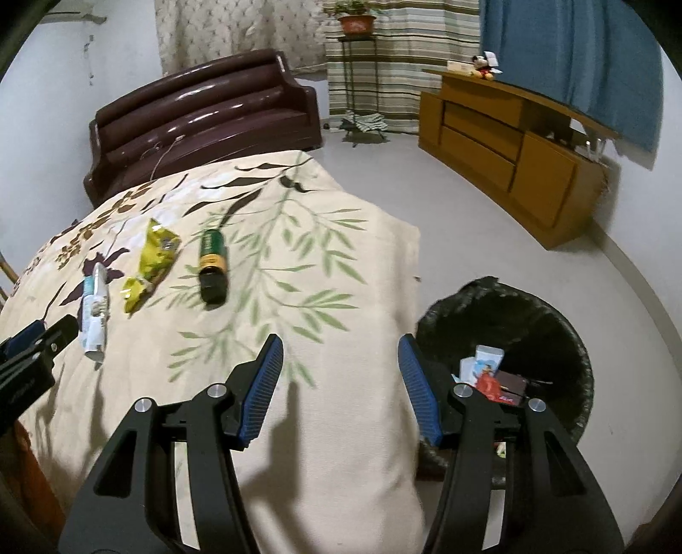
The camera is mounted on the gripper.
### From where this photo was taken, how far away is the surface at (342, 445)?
111 mm.

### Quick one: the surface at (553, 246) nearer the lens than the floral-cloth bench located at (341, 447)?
No.

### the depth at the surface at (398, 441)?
119 mm.

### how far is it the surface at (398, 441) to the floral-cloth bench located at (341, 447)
32 mm.

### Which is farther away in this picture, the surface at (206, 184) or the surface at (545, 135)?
The surface at (545, 135).

